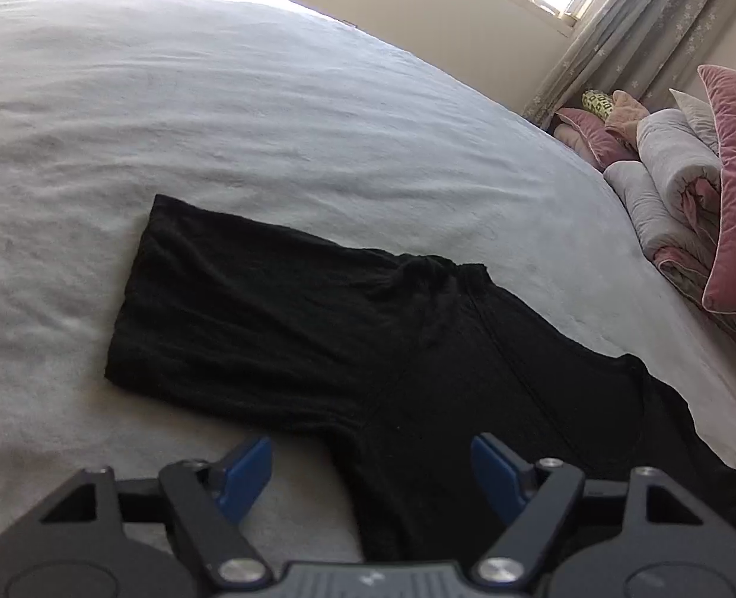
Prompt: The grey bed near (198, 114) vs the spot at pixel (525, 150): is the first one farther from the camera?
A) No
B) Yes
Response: A

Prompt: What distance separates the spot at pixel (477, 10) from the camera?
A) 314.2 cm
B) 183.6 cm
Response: B

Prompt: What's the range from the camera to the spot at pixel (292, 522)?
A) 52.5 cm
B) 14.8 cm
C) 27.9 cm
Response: B

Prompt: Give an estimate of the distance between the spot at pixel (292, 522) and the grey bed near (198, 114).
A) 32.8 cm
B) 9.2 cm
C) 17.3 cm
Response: A

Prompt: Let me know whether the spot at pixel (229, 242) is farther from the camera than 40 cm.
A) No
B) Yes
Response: A

